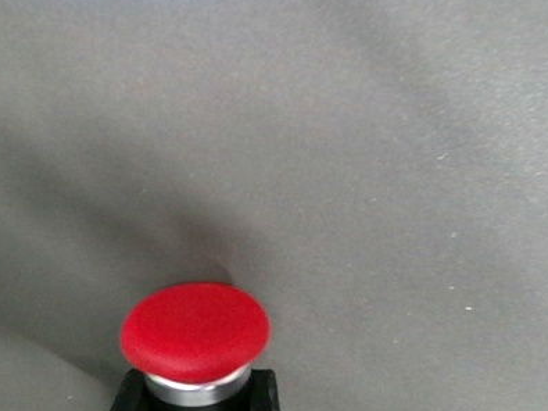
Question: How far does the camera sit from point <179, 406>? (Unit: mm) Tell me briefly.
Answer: The depth at point <179, 406> is 134 millimetres.

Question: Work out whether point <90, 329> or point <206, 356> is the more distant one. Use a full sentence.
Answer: Out of point <90, 329> and point <206, 356>, the one further from the camera is point <90, 329>.

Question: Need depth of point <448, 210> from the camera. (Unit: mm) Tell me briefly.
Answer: The z-distance from the camera to point <448, 210> is 150 millimetres.

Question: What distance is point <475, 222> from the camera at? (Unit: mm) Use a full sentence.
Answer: Relative to the camera, point <475, 222> sits at a depth of 152 millimetres.

